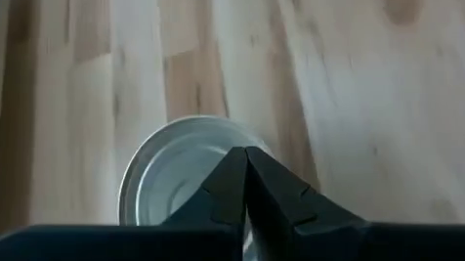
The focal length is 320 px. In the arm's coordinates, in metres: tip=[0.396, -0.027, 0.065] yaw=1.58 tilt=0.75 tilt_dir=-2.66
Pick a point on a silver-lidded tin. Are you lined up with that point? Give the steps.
Silver-lidded tin: pixel (179, 154)
Spot straight below the gripper: (289, 178)
Gap right in the picture ≈ -0.046 m
Gap up in the picture ≈ 0.009 m
Picture right, in the arm's axes = (cos(yaw), sin(yaw)) = (cos(1.58), sin(1.58)) = (-0.009, 1.000)
Picture up, in the arm's axes = (-sin(yaw), cos(yaw)) = (-1.000, -0.009)
Move = gap right * picture right + gap up * picture up = -0.046 * (-0.009, 1.000) + 0.009 * (-1.000, -0.009) = (-0.009, -0.046) m
Goal = tip + move = (0.396, -0.027) + (-0.009, -0.046) = (0.387, -0.073) m
Distance to move = sqrt((-0.009)^2 + (-0.046)^2) = 0.047 m
Lined up (within 0.02 m)? 0.047 >= 0.02, so no
